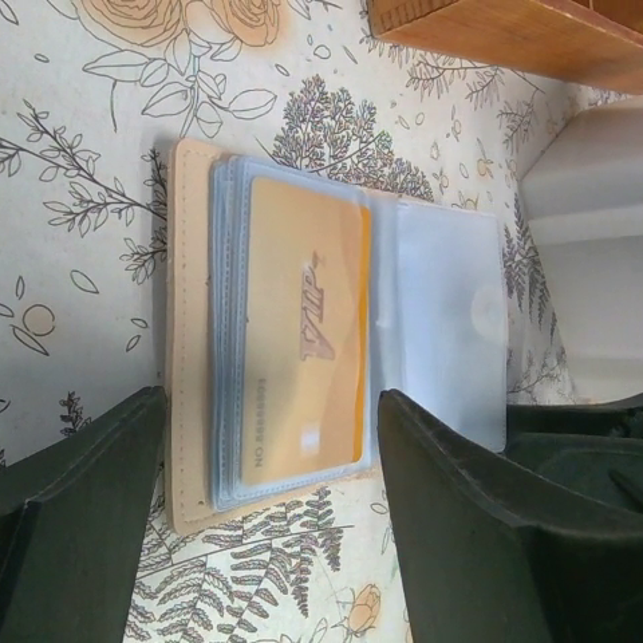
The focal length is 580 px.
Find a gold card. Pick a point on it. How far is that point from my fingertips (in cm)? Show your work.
Where the fingertips would meet: at (271, 400), depth ≈ 14.9 cm
Gold card: at (311, 228), depth ≈ 17.4 cm
Forward = object depth - fingertip depth = 17.4 - 14.9 = 2.5 cm
Right of the fingertips ≈ 1.2 cm
Down from the fingertips ≈ -4.9 cm
Total distance = √(forward² + right² + down²) = √(2.5² + 1.2² + (-4.9)²) = 5.6 cm
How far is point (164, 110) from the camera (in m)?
0.15
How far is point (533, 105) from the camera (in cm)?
31.1
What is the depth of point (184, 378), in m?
0.15
